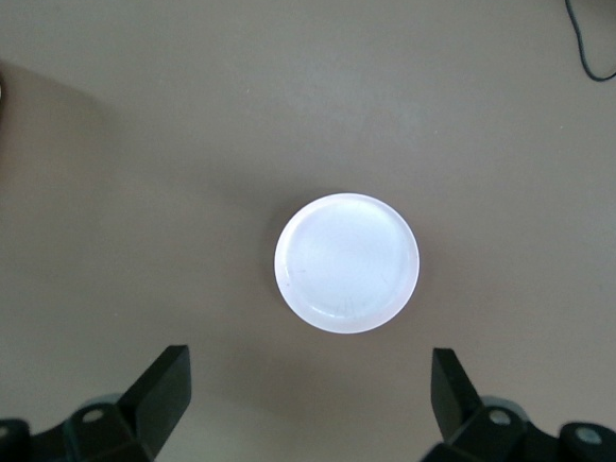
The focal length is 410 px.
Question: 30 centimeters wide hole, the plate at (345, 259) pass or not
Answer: Yep.

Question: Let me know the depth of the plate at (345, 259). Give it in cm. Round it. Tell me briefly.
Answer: The plate at (345, 259) sits about 53 centimeters away.

